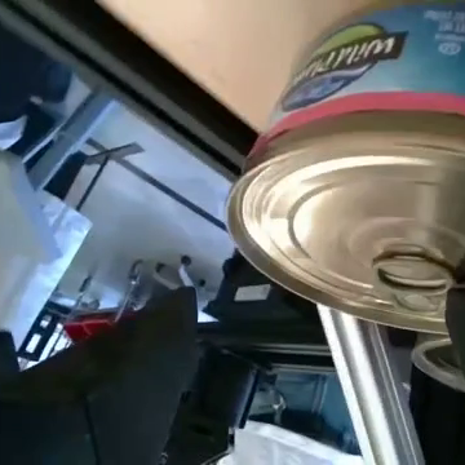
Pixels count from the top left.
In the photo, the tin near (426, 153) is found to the right of the gripper.
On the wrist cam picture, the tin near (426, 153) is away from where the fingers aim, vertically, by 4.4 cm up.
